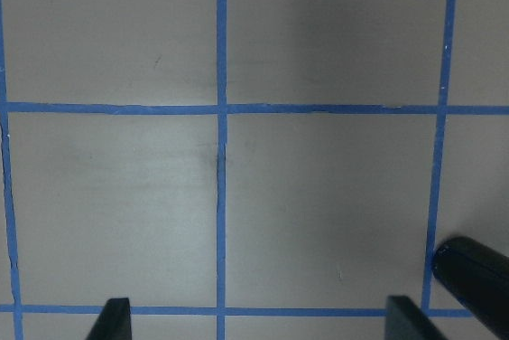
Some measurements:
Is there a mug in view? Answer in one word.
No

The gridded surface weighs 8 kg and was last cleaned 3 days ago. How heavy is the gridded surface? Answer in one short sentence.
The gridded surface weighs 8 kg.

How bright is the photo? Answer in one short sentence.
The photo is rather dim.

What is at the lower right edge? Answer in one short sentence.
It is a black object with a rounded end, only partly in view.

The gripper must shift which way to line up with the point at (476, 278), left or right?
right

